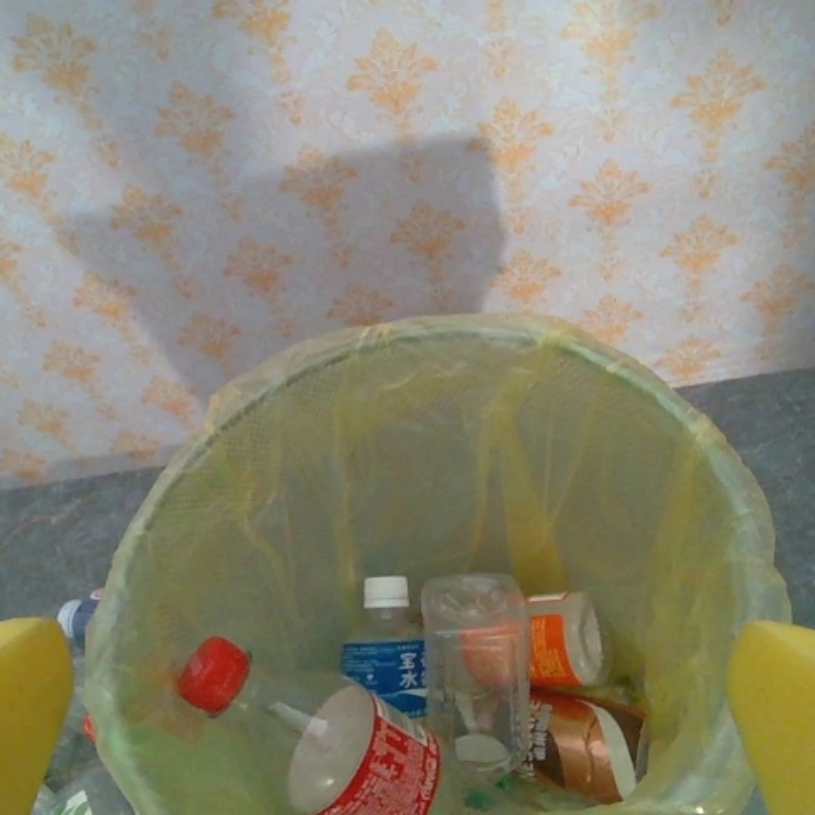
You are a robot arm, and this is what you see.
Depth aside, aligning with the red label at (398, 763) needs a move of 0 mm to the left and 216 mm down.
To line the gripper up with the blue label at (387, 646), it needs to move 7 mm to the left.
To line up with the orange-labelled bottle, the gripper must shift right.
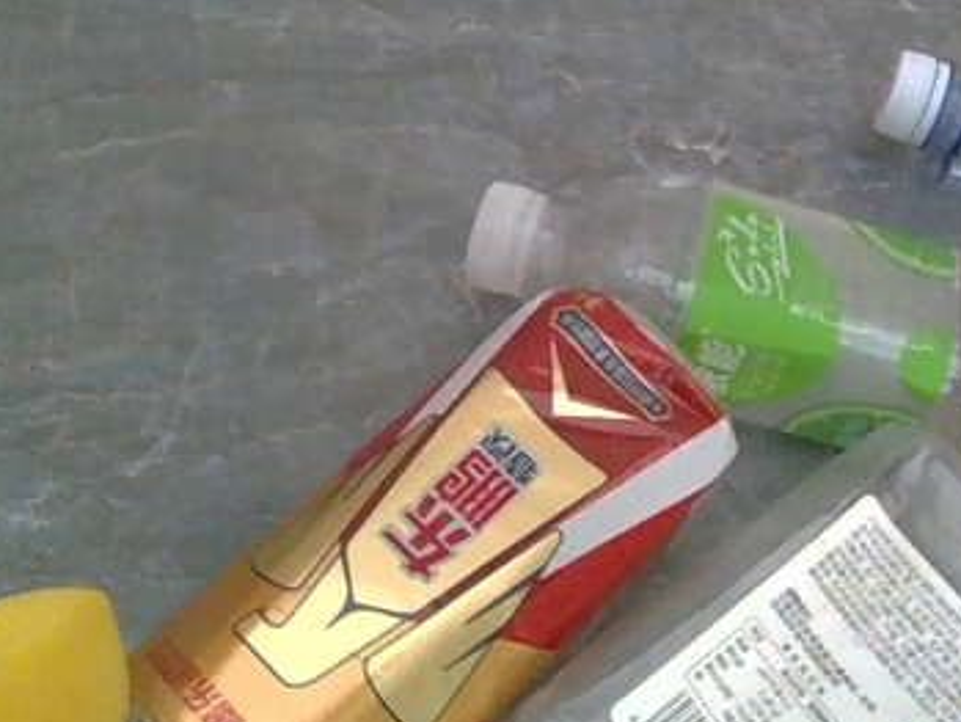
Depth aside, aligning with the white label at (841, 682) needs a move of 43 mm to the right and 125 mm down.
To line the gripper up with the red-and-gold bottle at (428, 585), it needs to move 45 mm to the left.
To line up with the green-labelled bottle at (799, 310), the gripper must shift right.
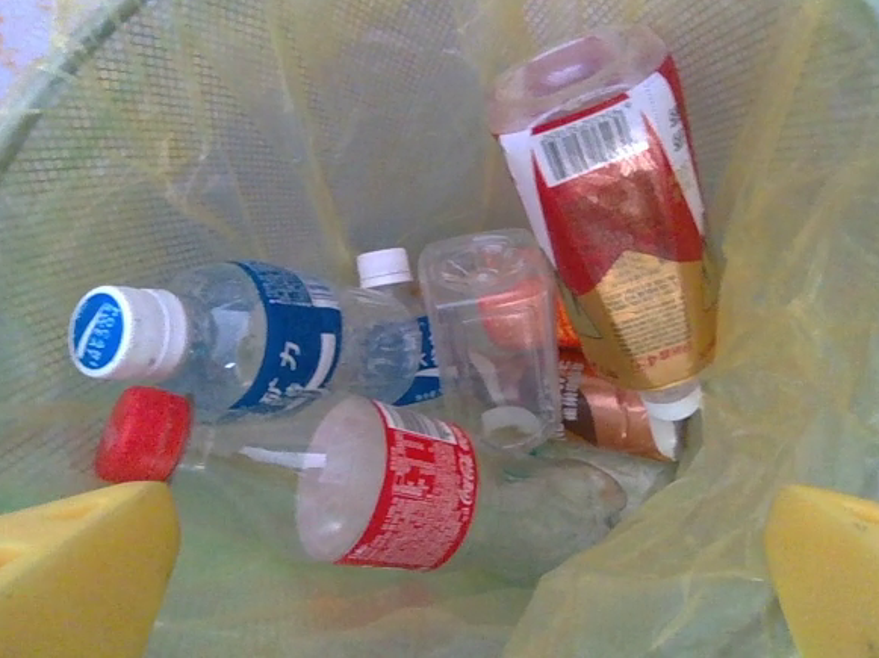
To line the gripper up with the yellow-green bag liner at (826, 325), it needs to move 91 mm to the right.
